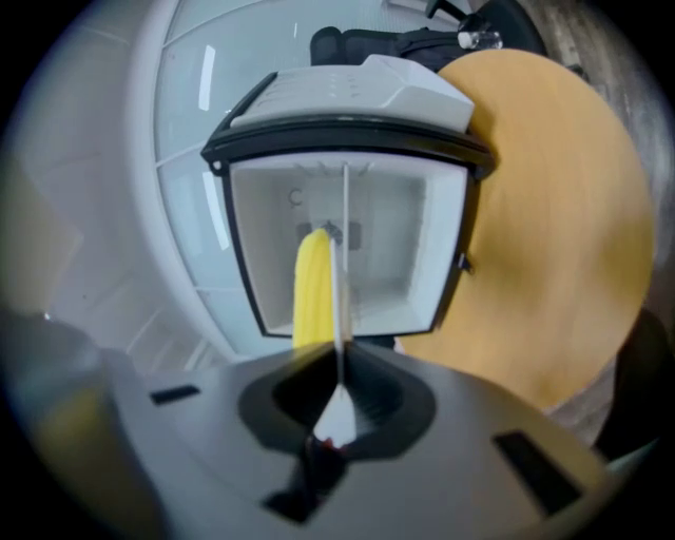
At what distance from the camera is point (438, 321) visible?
375mm

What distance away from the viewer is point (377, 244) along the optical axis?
477 mm

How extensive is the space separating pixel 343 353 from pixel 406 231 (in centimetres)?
44.4

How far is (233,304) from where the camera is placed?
1.221 m

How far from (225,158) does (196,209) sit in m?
1.040

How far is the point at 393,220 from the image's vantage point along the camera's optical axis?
1.456 ft

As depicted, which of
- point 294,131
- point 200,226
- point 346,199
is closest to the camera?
point 294,131

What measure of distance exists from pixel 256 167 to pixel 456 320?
0.497 meters

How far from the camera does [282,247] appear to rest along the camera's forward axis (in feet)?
1.480

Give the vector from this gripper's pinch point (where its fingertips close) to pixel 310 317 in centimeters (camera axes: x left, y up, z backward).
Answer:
(1.7, 1.0, -2.3)

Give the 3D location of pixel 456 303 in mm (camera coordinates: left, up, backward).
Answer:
(-266, -83, -311)

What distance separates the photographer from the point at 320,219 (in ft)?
1.467

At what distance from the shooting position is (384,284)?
0.530 metres

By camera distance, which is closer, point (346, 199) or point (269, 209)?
point (346, 199)

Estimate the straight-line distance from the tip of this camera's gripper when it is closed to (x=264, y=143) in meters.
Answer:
0.249

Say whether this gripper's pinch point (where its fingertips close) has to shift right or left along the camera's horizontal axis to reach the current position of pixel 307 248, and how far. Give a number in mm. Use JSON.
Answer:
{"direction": "left", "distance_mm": 23}

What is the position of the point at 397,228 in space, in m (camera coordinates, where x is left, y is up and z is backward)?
(-0.172, 0.115, -0.453)

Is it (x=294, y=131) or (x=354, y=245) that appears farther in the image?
(x=354, y=245)

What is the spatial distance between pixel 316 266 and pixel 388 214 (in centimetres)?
37.1

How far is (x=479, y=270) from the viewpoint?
24.6 centimetres

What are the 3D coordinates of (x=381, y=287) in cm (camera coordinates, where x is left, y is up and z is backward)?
(-13.9, -6.9, -51.6)

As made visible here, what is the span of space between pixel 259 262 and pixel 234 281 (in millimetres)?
1012

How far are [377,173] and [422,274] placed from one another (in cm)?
26.8

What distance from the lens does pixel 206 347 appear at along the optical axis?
1525 mm

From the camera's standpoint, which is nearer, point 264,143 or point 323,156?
point 264,143

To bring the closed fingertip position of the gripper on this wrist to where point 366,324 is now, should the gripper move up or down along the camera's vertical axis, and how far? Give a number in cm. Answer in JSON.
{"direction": "down", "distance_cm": 9.1}

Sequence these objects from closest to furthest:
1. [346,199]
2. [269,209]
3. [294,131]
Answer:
[294,131]
[346,199]
[269,209]
